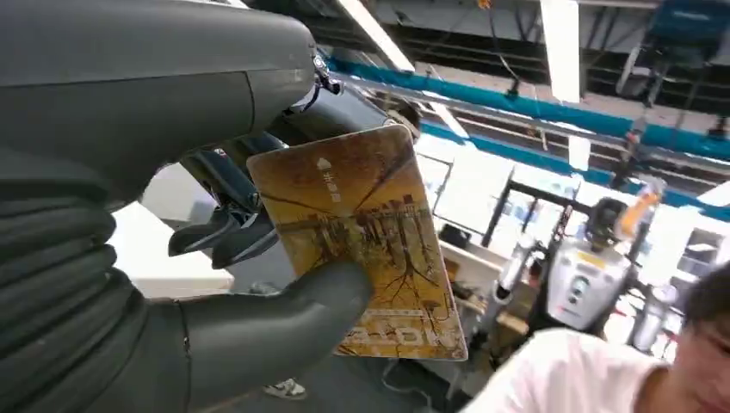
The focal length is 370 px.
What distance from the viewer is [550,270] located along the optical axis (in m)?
1.658

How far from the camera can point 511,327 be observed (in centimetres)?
210.7

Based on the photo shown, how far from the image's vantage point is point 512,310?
92.34 inches

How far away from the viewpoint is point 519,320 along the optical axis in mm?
2285

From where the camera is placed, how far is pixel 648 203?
1474 millimetres

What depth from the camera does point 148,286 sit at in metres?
0.452

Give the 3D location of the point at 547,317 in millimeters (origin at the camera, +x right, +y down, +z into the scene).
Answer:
(784, 489, 1635)

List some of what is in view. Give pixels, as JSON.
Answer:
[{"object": "card", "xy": [361, 242]}]

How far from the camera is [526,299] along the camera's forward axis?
7.655 feet

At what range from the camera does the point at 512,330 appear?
210.6cm
